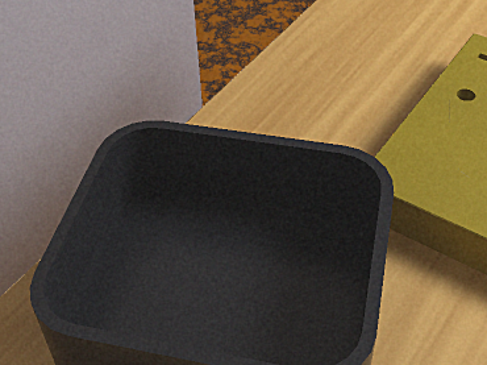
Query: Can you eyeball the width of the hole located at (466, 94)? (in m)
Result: 0.010
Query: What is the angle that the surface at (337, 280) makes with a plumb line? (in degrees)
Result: 90
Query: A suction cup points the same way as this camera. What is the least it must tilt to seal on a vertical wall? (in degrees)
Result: 47
